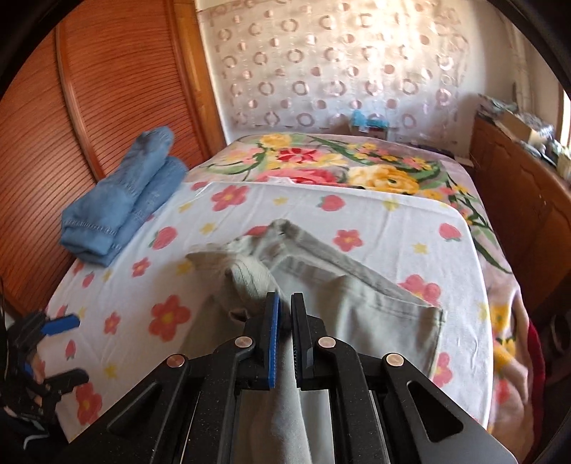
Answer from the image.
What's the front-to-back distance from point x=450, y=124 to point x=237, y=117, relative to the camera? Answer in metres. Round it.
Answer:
0.6m
